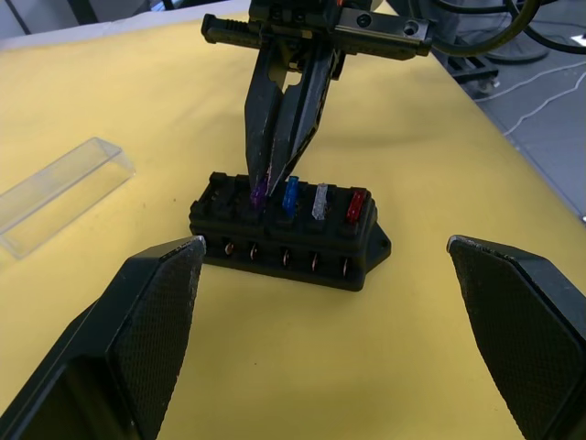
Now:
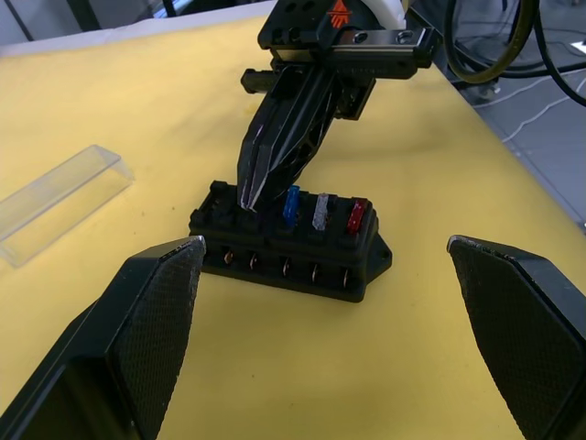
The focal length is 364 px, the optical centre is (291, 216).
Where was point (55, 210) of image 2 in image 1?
[56, 202]
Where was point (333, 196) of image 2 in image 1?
[332, 186]
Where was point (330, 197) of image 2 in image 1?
[329, 187]
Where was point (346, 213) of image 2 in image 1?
[345, 202]
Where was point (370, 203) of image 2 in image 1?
[369, 193]
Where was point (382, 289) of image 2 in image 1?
[381, 278]
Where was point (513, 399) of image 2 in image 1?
on the gripper
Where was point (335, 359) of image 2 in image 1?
[335, 346]
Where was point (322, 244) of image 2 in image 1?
[322, 233]
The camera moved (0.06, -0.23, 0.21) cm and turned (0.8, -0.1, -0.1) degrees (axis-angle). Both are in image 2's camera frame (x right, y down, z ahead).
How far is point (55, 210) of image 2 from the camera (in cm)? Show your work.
In image 1: (56, 202)
Lens distortion: small
Without the rotation = (56, 202) rotated by (-0.8, 0.1, 0.1) degrees = (57, 207)
Parallax in y = 207 - 210 = -3 px, too small to triangulate
Depth by eye ≈ 25.6 cm
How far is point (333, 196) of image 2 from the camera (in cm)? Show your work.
In image 1: (332, 186)
Lens distortion: small
Without the rotation = (332, 186) rotated by (-0.8, 0.1, 0.1) degrees = (333, 191)
Parallax in y = 191 - 196 = -5 px, too small to triangulate
Depth by eye ≈ 16.8 cm
